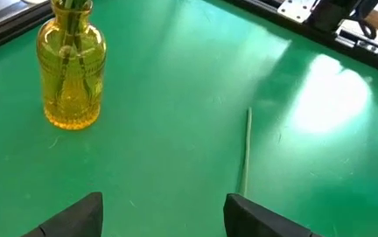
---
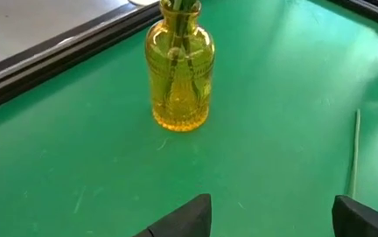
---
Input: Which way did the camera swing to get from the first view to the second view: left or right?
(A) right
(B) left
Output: (B) left
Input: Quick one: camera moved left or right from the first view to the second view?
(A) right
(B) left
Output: (B) left
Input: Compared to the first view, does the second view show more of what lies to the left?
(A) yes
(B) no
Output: (A) yes
